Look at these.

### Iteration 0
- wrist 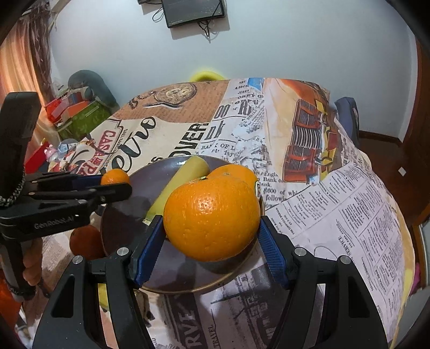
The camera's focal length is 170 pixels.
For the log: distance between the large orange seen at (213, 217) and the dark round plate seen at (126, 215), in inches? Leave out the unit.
6.0
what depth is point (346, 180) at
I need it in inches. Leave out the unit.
6.8

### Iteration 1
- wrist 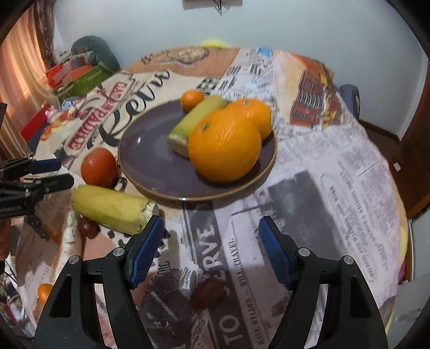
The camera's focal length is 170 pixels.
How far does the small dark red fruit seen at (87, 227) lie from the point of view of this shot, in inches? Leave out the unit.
5.1
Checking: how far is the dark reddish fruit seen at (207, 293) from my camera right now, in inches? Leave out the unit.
4.2
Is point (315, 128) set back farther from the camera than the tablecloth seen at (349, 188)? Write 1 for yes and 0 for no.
1
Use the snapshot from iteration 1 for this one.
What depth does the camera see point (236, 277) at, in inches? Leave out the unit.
4.4
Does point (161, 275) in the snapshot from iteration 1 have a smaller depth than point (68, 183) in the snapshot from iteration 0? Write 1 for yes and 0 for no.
1
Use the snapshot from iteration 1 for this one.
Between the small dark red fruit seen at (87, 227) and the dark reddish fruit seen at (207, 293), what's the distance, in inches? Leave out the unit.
5.1
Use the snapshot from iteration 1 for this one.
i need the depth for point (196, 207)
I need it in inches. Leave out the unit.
6.0
